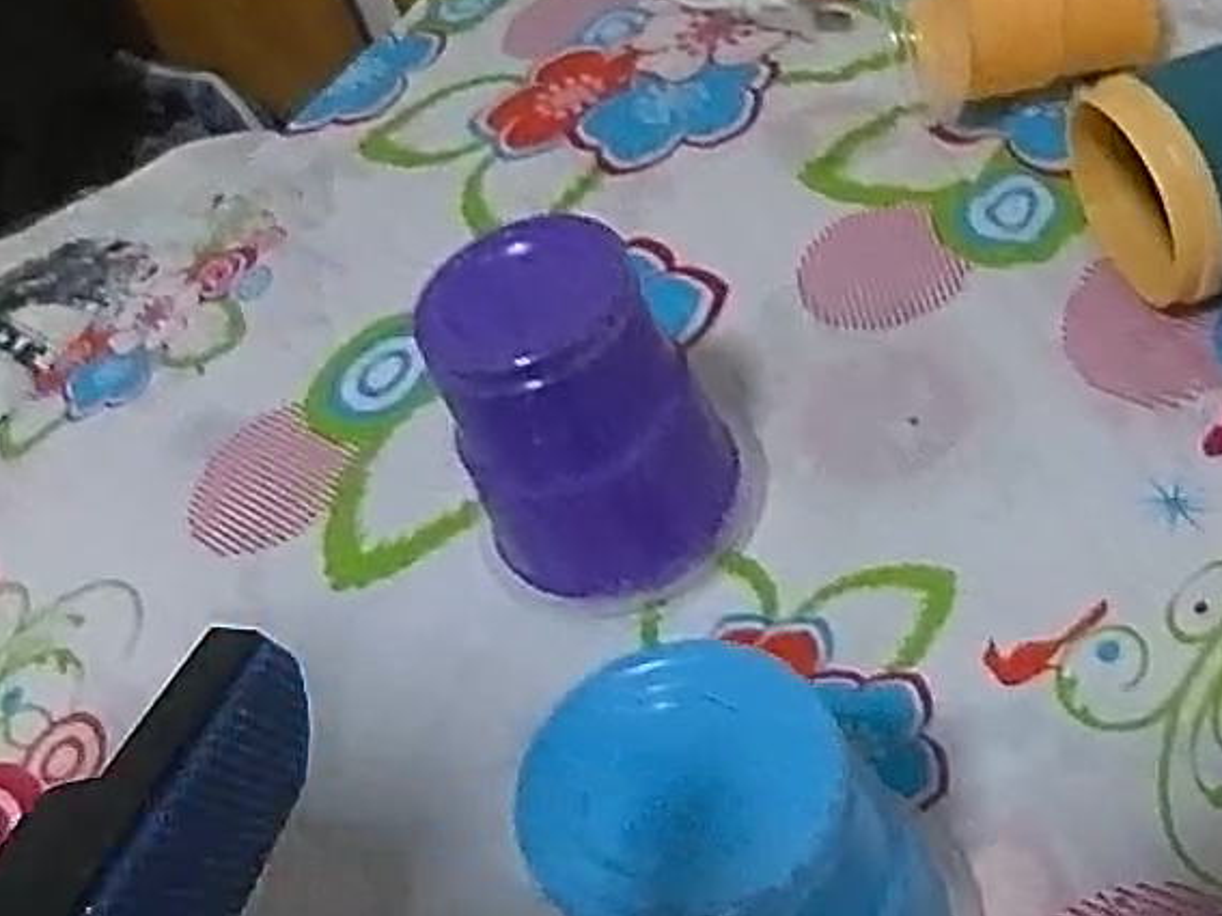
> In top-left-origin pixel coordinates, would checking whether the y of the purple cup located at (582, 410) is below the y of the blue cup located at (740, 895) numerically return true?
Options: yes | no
yes
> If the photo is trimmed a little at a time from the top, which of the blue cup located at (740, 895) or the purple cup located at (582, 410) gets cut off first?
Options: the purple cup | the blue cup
the purple cup
